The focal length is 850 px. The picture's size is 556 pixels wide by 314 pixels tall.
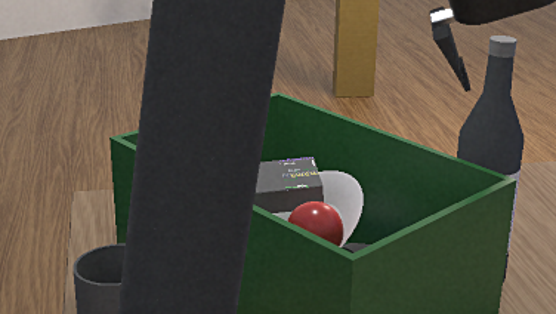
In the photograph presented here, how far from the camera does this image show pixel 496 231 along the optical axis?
0.90 meters

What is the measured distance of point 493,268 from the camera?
3.021 feet

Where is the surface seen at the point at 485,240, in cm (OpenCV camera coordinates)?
(22.2, 8.9, 89.0)

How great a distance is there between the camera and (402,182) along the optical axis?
39.89 inches

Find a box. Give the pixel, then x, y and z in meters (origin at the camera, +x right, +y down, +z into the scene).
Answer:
(287, 184), at (0.011, 0.030, 0.942)

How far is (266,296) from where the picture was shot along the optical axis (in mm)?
844

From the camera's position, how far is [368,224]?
107.6cm

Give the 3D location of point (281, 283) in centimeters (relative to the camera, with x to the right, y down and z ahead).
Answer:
(0.4, 12.2, 82.1)

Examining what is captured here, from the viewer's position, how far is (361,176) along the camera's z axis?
1.06 metres

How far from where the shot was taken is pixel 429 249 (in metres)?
0.82

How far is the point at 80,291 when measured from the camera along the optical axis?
2.905ft
